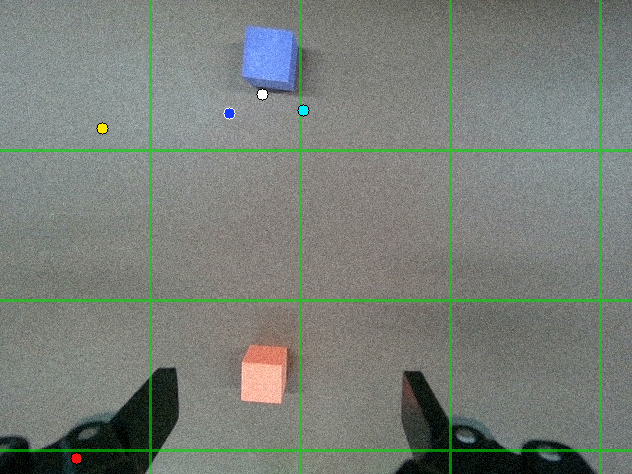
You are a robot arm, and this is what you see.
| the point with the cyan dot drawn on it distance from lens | 54.3 cm. |
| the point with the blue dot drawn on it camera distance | 54.8 cm. |
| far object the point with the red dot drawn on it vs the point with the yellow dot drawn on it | The point with the yellow dot drawn on it. |
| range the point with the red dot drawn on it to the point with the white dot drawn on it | 51.2 cm. |
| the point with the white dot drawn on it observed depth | 54.0 cm. |
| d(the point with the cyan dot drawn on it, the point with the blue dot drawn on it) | 10.7 cm. |
